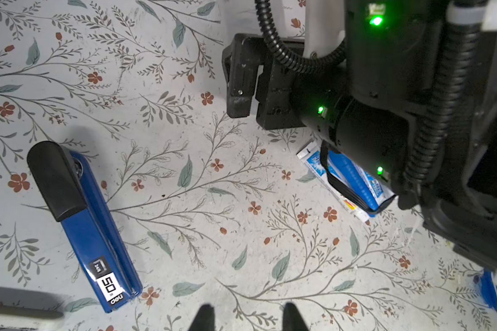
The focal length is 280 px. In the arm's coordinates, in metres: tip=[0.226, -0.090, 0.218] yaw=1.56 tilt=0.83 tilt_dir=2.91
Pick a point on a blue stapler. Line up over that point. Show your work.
Blue stapler: at (86, 229)
Spot straight below the gripper: (198, 280)
Gap right in the image ≈ -0.096 m
Gap up in the image ≈ 0.041 m
Image right, in the arm's axes = (cos(yaw), sin(yaw)) = (cos(1.56), sin(1.56)) = (0.011, 1.000)
Image up, in the arm's axes = (-sin(yaw), cos(yaw)) = (-1.000, 0.011)
Move = gap right * image right + gap up * image up = -0.096 * (0.011, 1.000) + 0.041 * (-1.000, 0.011) = (-0.042, -0.096) m
New position = tip + move = (0.226, -0.090) + (-0.042, -0.096) = (0.184, -0.186) m
Distance to move = sqrt((-0.042)^2 + (-0.096)^2) = 0.105 m
Lined up already (within 0.02 m)? 0.105 >= 0.02, so no
